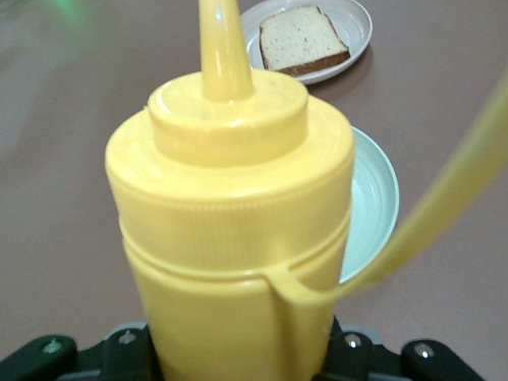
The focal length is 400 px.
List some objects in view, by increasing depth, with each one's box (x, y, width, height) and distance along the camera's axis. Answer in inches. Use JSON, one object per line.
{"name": "white plate", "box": [340, 127, 59, 155], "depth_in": 14.9}
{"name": "bread slice", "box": [260, 6, 90, 70], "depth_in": 20.7}

